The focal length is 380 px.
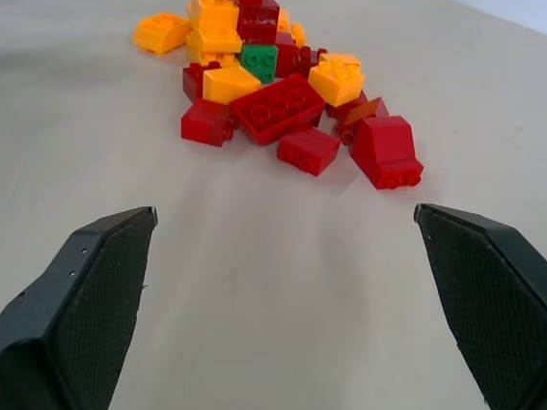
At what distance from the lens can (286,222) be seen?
210 mm

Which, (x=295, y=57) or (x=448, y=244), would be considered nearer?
(x=448, y=244)

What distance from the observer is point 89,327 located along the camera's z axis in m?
0.065

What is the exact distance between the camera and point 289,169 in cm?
24.4

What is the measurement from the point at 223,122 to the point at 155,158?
0.049m

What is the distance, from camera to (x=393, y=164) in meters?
0.239

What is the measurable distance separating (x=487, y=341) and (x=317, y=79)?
0.790ft

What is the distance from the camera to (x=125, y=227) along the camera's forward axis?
0.082 metres

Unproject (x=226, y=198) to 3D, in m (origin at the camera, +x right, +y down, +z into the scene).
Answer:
(-0.027, -0.004, 0.216)

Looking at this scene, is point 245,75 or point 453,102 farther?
point 453,102

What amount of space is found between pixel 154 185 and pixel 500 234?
180mm

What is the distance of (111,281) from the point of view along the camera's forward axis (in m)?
0.074

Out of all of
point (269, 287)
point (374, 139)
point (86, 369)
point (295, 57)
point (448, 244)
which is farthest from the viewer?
point (295, 57)

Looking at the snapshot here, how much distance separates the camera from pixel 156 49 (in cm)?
32.8

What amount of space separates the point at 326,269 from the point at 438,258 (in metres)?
0.100

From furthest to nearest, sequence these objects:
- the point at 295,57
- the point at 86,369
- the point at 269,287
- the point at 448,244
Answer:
the point at 295,57
the point at 269,287
the point at 448,244
the point at 86,369

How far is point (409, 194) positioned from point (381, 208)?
0.027 m

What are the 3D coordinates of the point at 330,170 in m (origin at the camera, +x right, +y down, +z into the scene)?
(0.037, -0.023, 0.250)

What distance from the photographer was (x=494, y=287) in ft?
0.231

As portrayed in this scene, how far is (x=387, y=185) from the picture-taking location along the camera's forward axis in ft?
0.775

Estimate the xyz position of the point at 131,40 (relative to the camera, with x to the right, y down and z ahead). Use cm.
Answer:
(-13.2, -15.3, 34.8)

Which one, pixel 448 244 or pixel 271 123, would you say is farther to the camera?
pixel 271 123

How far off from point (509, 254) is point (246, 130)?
217 mm
